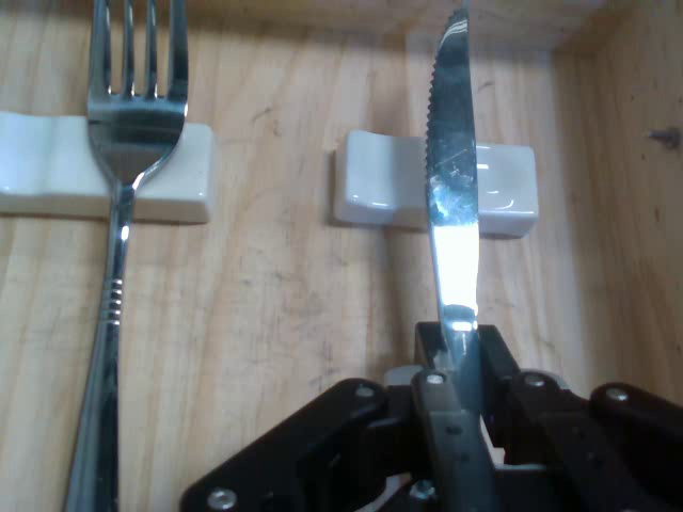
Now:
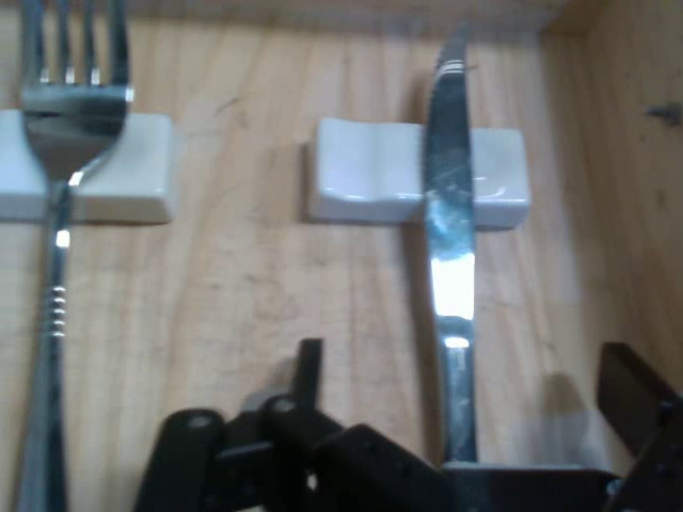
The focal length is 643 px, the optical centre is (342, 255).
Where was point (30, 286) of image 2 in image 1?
[82, 276]
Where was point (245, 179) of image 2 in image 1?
[276, 184]
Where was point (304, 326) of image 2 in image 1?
[326, 321]
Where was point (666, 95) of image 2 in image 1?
[666, 120]
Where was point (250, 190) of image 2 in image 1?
[280, 194]
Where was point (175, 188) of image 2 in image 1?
[213, 190]
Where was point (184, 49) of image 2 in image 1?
[222, 60]
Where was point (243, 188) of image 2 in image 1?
[274, 192]
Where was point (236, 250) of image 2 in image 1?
[266, 249]
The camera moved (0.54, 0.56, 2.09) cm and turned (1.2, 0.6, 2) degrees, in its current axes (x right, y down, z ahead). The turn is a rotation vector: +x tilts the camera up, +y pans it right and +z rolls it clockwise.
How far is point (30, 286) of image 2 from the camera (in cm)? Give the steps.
In image 1: (82, 276)
Lens distortion: small
Corrected for the turn = (82, 276) rotated by (-1.2, -0.6, -2) degrees = (75, 299)
Parallax in x = 75 - 30 = 45 px
Pixels from centre = 75 - 342 = -267 px
Depth = (focal length × move right - pixels from centre × move ahead) / parallax = (643 × 0.54 - (-267) × 2.09) / 45 = (347.22 - (-558.03)) / 45 = 905.25 / 45 = 20.1 cm
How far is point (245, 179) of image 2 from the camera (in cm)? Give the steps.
In image 1: (276, 184)
Lens distortion: small
Corrected for the turn = (276, 184) rotated by (-1.2, -0.6, -2) degrees = (267, 200)
Parallax in x = 267 - 245 = 22 px
Pixels from centre = 267 - 342 = -75 px
Depth = (focal length × move right - pixels from centre × move ahead) / parallax = (643 × 0.54 - (-75) × 2.09) / 22 = (347.22 - (-156.75)) / 22 = 503.97 / 22 = 22.9 cm
